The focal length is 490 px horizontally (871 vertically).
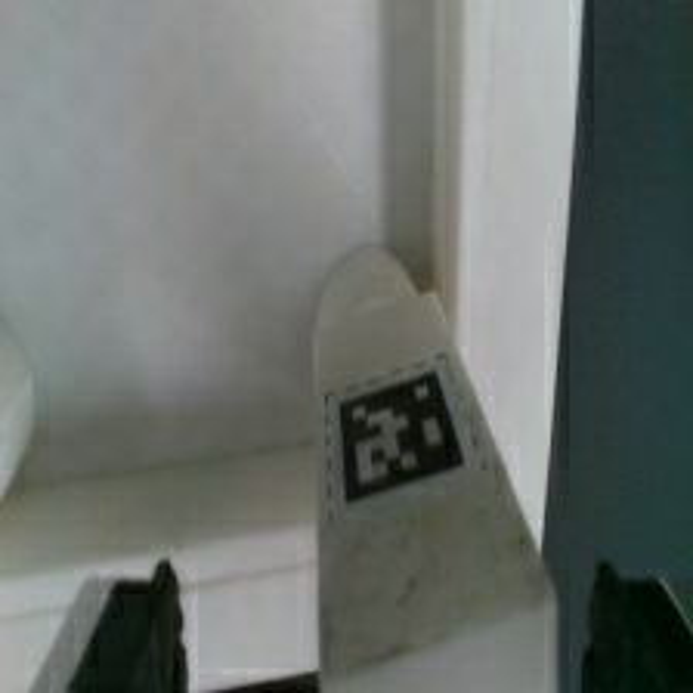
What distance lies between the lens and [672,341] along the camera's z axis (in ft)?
0.540

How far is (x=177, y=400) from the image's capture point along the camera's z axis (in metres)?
0.145

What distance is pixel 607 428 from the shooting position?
16.9 cm

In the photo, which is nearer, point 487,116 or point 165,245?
point 487,116

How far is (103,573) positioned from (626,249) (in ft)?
0.530

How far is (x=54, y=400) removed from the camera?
0.141 meters

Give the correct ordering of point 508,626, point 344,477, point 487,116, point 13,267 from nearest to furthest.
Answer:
1. point 508,626
2. point 344,477
3. point 487,116
4. point 13,267

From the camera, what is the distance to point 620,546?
0.181 m

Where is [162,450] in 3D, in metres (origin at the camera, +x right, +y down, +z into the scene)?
(-0.057, 0.018, 0.147)

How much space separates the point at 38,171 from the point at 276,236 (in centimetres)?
6.3

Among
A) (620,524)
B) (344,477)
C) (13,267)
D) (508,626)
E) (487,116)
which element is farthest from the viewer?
(620,524)

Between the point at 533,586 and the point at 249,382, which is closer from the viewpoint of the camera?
the point at 533,586

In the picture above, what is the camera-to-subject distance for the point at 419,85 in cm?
13.5

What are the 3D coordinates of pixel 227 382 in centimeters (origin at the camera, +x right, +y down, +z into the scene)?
(-3.7, 0.7, 14.6)

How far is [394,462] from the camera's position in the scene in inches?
3.51

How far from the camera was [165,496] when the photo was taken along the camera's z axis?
0.460 ft

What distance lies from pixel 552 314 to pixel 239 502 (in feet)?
0.290

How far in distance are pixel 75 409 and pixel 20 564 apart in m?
0.027

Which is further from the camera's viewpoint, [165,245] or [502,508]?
[165,245]

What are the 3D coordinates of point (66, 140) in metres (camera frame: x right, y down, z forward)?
(-0.075, -0.030, 0.128)

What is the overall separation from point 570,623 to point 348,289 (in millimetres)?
121

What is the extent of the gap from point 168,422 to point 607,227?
13.9cm

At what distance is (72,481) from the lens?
0.479 feet
